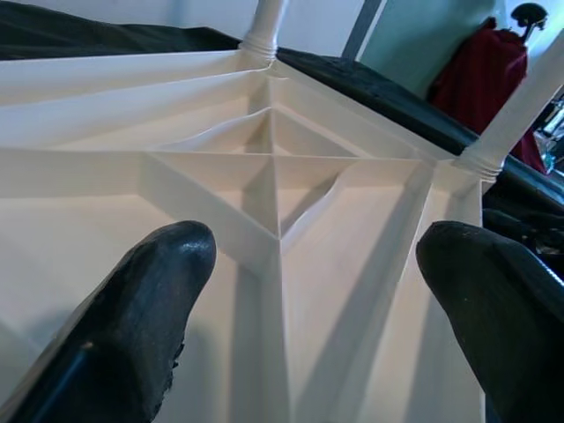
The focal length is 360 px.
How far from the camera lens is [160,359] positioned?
74mm

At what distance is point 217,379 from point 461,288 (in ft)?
0.270

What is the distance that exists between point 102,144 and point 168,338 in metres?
0.152

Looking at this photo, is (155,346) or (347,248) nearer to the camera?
(155,346)

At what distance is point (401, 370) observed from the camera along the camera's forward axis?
0.466 ft

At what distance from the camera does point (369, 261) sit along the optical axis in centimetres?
19.4

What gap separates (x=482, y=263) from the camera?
0.255ft

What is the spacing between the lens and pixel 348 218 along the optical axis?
22.0 centimetres

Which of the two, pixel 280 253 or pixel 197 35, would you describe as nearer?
pixel 280 253

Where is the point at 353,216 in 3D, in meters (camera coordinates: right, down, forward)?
(0.043, 0.002, 0.224)

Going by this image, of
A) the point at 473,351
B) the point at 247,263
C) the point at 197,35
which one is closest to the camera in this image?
the point at 473,351

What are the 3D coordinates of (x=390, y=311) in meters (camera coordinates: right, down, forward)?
(0.048, 0.045, 0.164)

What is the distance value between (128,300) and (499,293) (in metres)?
0.071

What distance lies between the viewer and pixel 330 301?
0.160 m

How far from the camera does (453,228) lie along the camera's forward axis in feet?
0.303

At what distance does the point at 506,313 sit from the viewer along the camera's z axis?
71 mm

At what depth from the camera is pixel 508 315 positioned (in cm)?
7.0

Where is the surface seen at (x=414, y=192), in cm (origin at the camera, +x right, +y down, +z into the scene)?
(10.4, -1.6, 28.6)

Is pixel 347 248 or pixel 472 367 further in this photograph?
pixel 347 248

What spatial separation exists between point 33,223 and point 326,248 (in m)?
0.133

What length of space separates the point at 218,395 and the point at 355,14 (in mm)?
981

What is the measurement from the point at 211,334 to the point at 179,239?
61 mm

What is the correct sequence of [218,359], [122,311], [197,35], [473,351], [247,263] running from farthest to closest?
[197,35]
[247,263]
[218,359]
[473,351]
[122,311]
